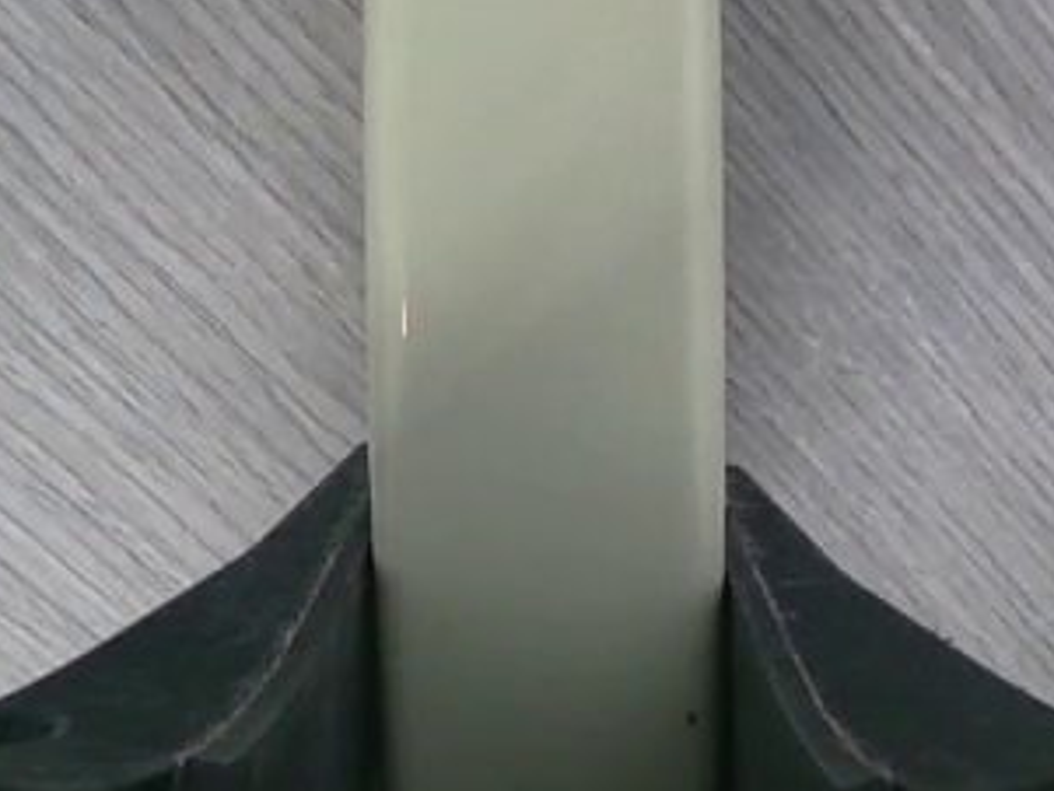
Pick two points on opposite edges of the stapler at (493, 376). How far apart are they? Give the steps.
Actual size ≈ 2.7 cm
Opposite edges: (369, 376), (723, 376)
Apparent size = 723 - 369 = 354 px
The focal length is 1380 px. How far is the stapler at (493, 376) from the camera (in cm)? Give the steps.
Distance from the camera = focal length × actual size / apparent size = 1380 × 2.7 / 354 = 10.5 cm
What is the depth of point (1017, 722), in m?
0.08
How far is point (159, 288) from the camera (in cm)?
15.6
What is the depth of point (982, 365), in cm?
16.0
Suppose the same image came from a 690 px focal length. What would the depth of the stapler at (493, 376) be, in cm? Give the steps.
Distance from the camera = focal length × actual size / apparent size = 690 × 2.7 / 354 = 5.3 cm
